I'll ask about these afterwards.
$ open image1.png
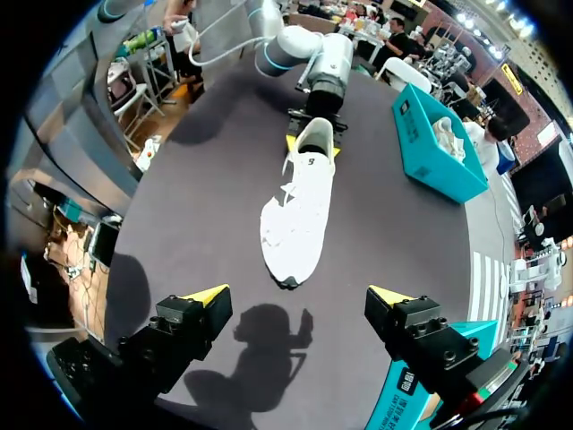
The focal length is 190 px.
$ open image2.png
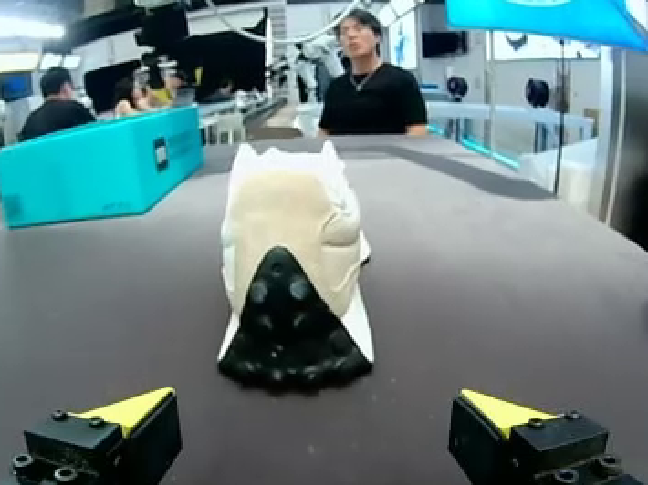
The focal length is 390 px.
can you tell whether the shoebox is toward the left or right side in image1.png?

right

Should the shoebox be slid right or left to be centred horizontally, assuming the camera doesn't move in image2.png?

right

